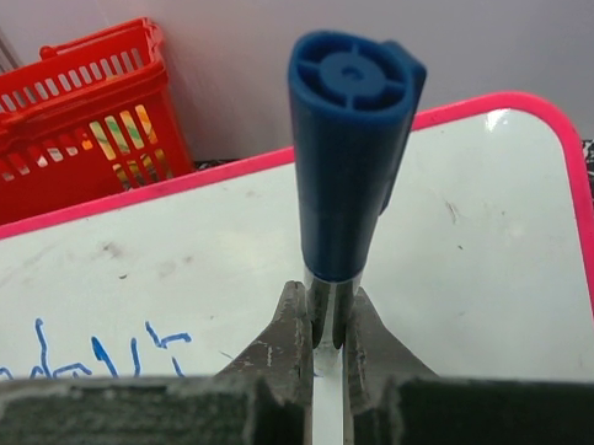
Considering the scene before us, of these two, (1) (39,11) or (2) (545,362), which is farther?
(1) (39,11)

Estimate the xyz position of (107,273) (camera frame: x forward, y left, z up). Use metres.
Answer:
(0.223, 0.085, -0.023)

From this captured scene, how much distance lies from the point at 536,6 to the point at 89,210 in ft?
1.73

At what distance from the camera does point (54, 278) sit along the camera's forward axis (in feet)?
0.76

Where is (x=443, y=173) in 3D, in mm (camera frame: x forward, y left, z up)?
(178, -55, 18)

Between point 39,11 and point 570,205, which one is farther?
point 39,11

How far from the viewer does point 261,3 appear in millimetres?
643

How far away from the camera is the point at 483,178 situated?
6.75 inches

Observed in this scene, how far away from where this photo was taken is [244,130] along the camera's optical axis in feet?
2.60

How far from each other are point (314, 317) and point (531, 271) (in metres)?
0.10

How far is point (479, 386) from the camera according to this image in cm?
3.3

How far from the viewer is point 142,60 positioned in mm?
742

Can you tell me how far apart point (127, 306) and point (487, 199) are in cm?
16.0

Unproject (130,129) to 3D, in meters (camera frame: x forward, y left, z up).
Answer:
(0.512, 0.169, 0.095)

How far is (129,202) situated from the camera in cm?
21.2

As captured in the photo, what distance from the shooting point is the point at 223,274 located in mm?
207

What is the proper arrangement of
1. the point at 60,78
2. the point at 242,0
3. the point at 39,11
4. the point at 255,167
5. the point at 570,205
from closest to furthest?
the point at 570,205 → the point at 255,167 → the point at 242,0 → the point at 60,78 → the point at 39,11

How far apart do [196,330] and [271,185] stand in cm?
7.1

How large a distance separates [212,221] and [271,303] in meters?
0.04

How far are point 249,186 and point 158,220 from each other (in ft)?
0.14

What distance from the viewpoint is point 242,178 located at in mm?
194

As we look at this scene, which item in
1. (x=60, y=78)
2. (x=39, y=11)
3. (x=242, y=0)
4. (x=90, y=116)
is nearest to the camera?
(x=90, y=116)
